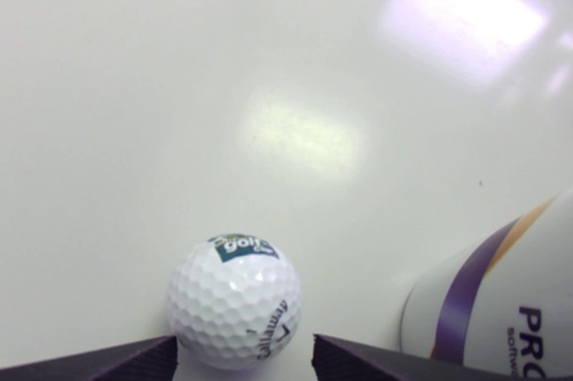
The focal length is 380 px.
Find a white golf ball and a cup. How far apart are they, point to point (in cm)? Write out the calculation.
White golf ball: pixel (234, 292), depth ≈ 11.4 cm
Cup: pixel (557, 303), depth ≈ 5.8 cm
Difference in the image plane ≈ 6.9 cm
Depth difference = 11.4 - 5.8 = 5.6 cm
Straight-line distance = sqrt(difference in the image plane^2 + depth difference^2) = sqrt(6.9^2 + 5.6^2) = 8.9 cm
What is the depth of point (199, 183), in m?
0.15
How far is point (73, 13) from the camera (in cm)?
17.2
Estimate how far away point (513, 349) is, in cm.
7.3
